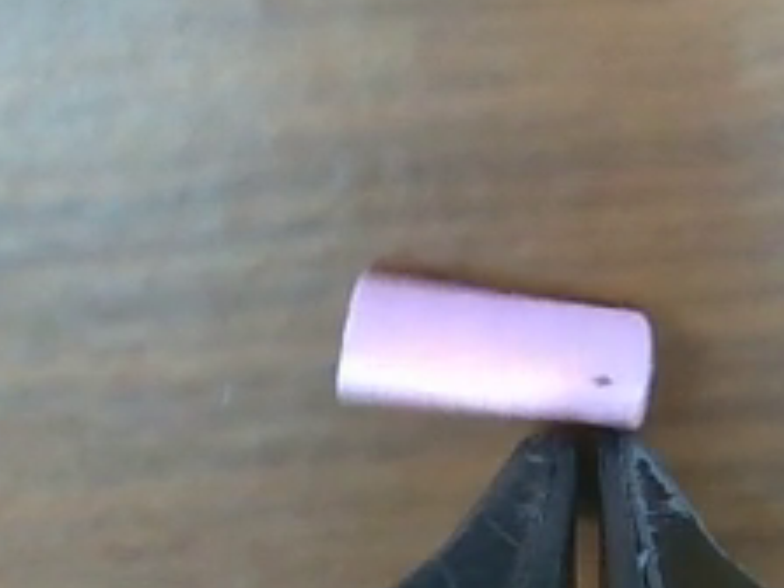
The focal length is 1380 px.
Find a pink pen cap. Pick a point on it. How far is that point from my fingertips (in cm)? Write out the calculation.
Where the fingertips would meet: at (581, 467), depth ≈ 14.9 cm
Pink pen cap: at (421, 341), depth ≈ 14.0 cm
Ahead = object depth - fingertip depth = 14.0 - 14.9 = -0.9 cm
Right of the fingertips ≈ -1.6 cm
Down from the fingertips ≈ -1.4 cm
Total distance = sqrt(ahead^2 + right^2 + down^2) = sqrt((-0.9)^2 + (-1.6)^2 + (-1.4)^2) = 2.3 cm
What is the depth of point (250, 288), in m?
0.143
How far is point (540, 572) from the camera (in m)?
0.103
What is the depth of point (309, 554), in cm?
15.7
